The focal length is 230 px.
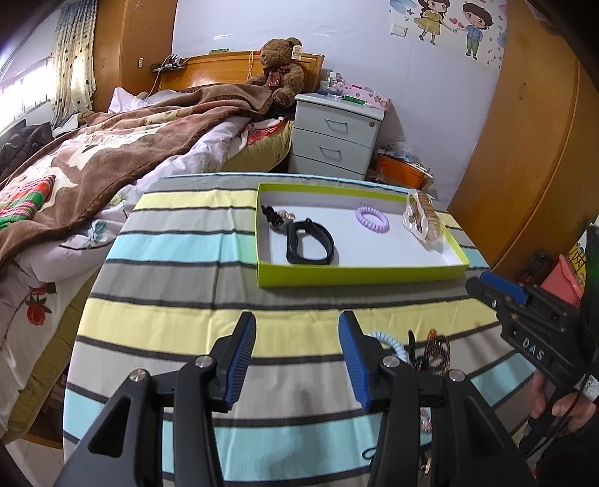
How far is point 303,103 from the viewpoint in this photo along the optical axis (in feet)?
2.845

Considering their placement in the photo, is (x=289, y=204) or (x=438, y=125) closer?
(x=289, y=204)

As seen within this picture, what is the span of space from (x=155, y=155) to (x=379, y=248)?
642 mm

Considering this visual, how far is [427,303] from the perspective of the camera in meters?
0.236

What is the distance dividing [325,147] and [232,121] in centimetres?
44.8

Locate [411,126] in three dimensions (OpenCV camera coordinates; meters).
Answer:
(0.703, -0.801, 1.106)

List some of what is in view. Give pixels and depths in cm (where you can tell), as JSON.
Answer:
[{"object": "black wristband", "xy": [310, 247], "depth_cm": 26.9}, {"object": "small dark trinket", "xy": [279, 217], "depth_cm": 27.2}, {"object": "bagged bracelet", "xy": [423, 221]}, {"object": "brown blanket", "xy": [112, 150], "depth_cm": 49.3}, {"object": "purple coil hair tie", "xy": [372, 218]}, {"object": "wooden wardrobe", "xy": [524, 150]}]

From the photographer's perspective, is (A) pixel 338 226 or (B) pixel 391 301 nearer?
(B) pixel 391 301

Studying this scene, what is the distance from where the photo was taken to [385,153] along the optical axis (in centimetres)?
116.5

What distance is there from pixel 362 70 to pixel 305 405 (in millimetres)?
1549

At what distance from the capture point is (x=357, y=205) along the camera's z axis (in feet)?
1.123

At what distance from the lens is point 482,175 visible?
2.795 ft

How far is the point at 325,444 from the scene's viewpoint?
12.9cm

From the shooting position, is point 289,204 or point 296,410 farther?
point 289,204

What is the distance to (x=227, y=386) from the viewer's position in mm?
68

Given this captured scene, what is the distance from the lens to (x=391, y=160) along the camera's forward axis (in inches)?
43.46

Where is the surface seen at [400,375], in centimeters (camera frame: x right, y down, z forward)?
(3.7, 4.2, 6.8)

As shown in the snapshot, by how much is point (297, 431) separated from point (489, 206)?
112.4cm
